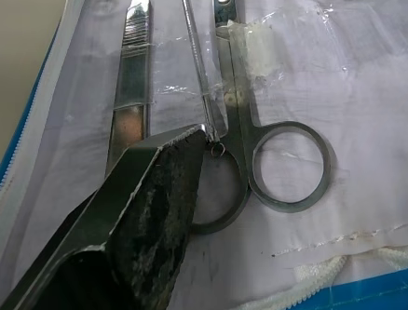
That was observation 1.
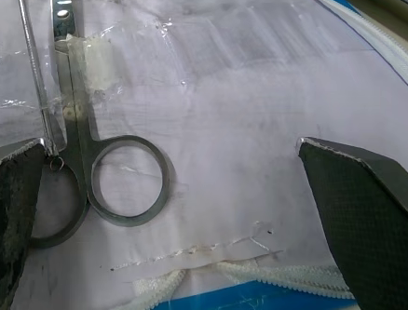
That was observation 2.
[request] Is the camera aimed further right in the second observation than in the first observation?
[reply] yes
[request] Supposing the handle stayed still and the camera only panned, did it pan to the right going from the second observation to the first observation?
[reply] no
